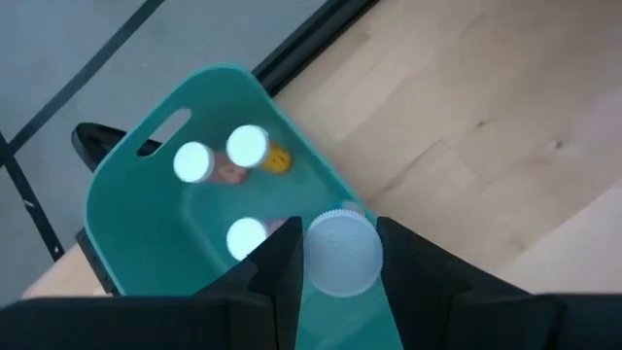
[request] Determine the distance from the bottle near (201, 164) to the teal bin near (160, 219).
[reply] 8.0 cm
